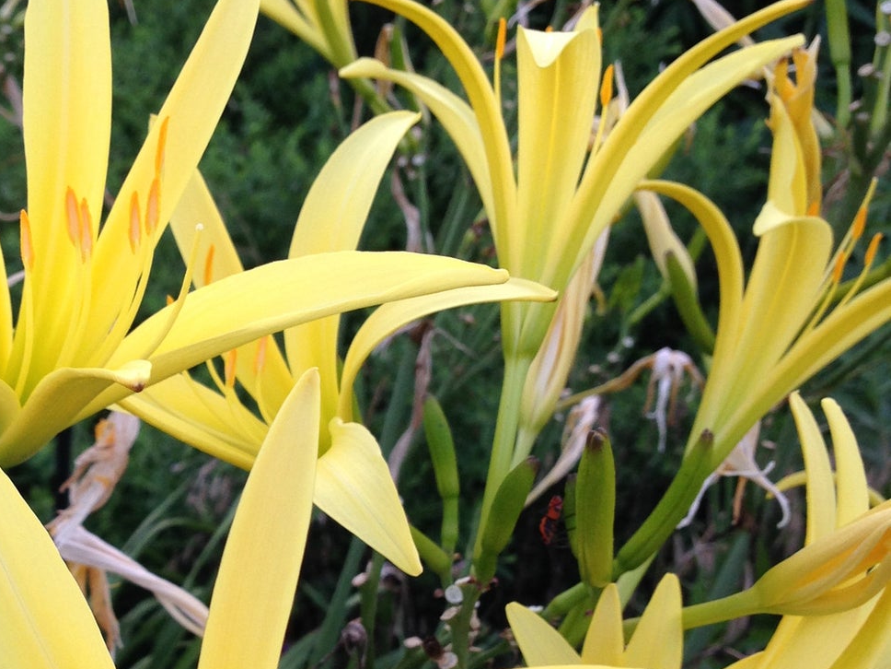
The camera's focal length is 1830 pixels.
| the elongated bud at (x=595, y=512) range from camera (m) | 0.267 |
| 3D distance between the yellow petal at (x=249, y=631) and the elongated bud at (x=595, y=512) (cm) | 6.5 |
